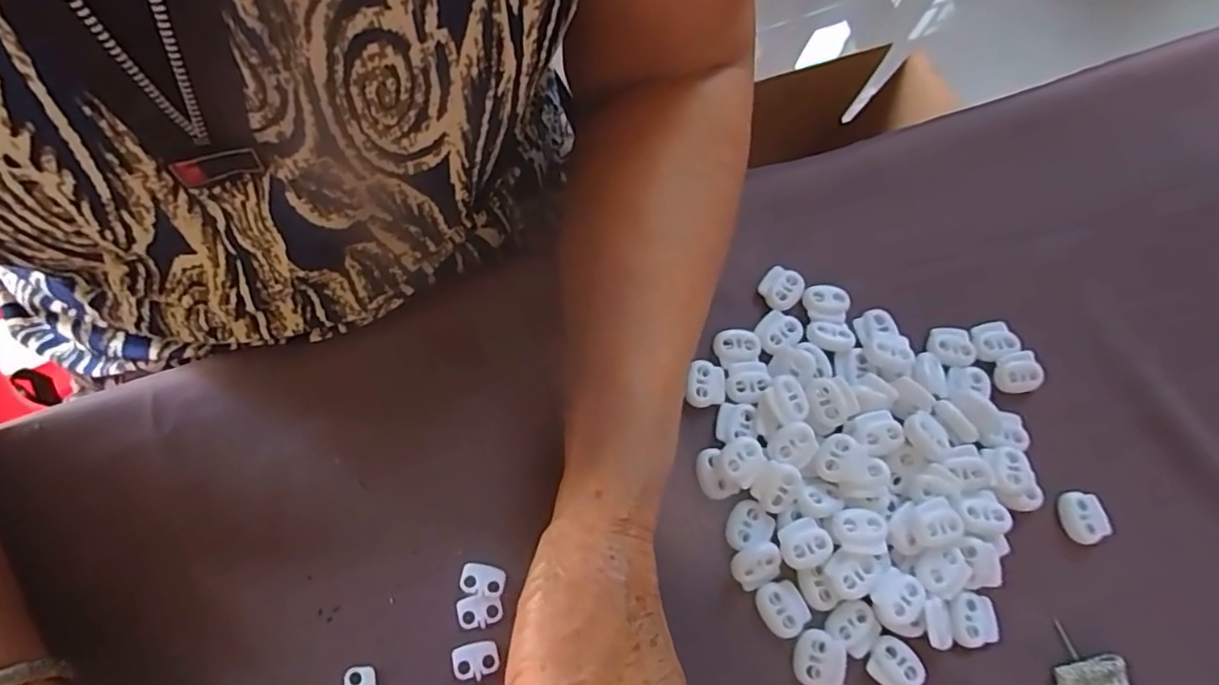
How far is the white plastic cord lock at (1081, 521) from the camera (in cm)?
27.8
